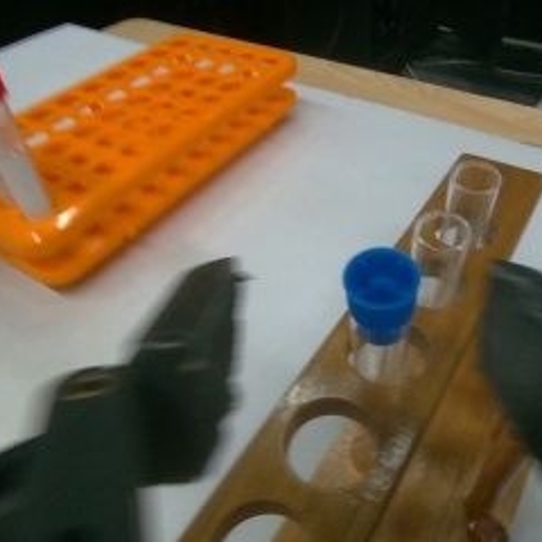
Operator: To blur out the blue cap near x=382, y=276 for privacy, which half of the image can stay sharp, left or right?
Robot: left
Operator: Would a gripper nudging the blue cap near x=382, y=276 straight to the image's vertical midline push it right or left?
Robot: left
